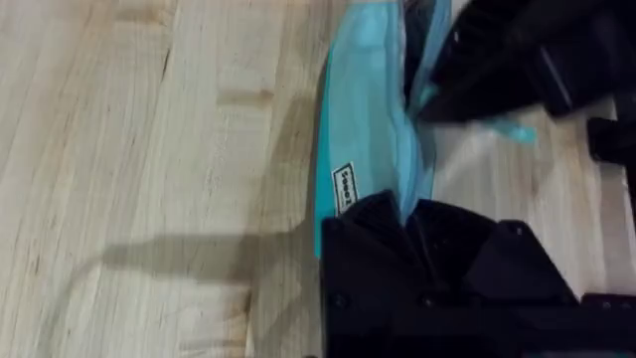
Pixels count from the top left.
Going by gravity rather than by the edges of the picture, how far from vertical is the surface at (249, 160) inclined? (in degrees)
90
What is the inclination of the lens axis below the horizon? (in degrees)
70
